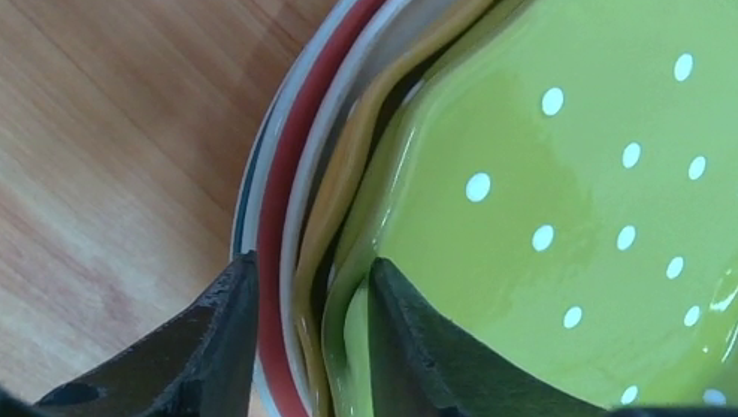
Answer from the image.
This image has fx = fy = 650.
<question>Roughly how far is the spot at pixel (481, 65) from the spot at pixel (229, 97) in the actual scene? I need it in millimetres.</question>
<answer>The spot at pixel (481, 65) and the spot at pixel (229, 97) are 80 millimetres apart.</answer>
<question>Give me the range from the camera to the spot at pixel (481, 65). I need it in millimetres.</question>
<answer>Measured from the camera, the spot at pixel (481, 65) is 141 millimetres away.</answer>
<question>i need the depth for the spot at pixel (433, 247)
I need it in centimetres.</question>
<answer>The depth of the spot at pixel (433, 247) is 16 centimetres.</answer>
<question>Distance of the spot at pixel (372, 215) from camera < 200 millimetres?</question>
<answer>Yes</answer>
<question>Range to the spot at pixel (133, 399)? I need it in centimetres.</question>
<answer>The spot at pixel (133, 399) appears at a camera distance of 7 centimetres.</answer>
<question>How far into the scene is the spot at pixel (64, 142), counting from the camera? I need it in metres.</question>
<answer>Looking through the camera, the spot at pixel (64, 142) is about 0.17 metres away.</answer>
